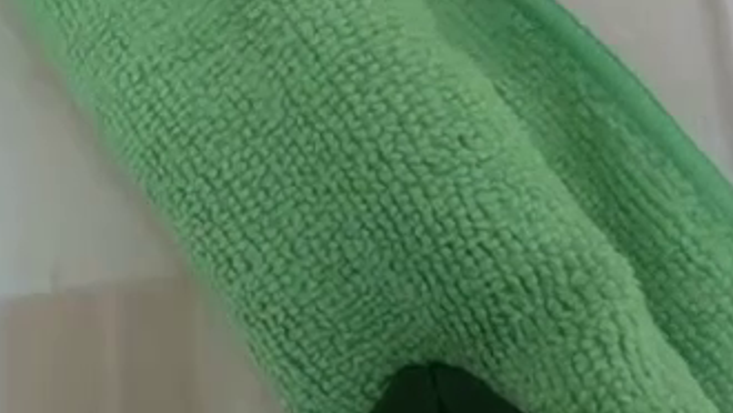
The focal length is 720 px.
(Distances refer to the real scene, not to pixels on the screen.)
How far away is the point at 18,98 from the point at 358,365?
0.256 ft

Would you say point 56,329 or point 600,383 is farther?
point 56,329

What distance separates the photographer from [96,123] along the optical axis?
0.12 metres

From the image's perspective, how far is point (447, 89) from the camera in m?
0.11

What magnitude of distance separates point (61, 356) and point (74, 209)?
0.082 ft

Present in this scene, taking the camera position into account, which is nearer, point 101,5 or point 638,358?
point 638,358

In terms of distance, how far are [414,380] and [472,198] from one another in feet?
0.09

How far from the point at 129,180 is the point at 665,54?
0.09 meters

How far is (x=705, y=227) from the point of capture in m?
0.11

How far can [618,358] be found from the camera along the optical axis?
0.319 ft

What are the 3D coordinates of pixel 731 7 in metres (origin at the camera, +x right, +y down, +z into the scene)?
(0.057, -0.031, 0.116)

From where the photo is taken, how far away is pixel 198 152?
11.2cm

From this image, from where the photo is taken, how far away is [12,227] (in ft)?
0.41

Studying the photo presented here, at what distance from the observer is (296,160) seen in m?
0.11

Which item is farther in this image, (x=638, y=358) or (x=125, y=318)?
(x=125, y=318)

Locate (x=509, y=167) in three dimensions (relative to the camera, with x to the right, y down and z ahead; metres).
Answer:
(0.020, -0.005, 0.103)

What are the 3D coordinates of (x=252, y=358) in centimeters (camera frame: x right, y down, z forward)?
(-1.8, 2.5, 11.4)

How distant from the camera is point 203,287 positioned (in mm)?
118

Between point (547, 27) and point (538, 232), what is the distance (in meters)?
0.04

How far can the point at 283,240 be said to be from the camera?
108 mm

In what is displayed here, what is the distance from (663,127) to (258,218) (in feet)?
0.20
